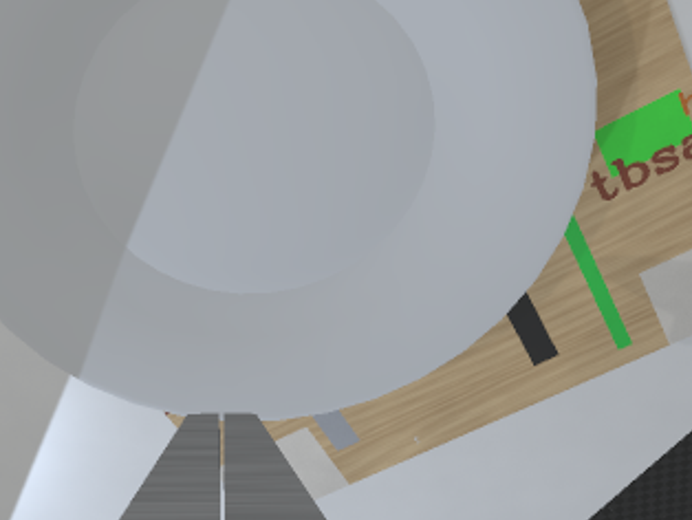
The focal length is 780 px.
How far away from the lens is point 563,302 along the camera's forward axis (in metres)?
0.350

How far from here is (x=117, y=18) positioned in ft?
0.820

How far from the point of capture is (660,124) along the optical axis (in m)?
0.311

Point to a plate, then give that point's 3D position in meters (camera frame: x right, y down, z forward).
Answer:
(256, 106), at (-0.032, -0.056, 0.276)

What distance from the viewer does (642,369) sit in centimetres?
37.8

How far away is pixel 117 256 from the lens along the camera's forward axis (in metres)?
0.297

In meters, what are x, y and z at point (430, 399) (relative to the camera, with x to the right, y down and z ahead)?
(0.036, 0.062, 0.369)

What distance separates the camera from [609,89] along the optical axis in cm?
30.0

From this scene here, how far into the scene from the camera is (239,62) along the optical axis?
0.266 metres

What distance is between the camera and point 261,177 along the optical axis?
0.291 meters
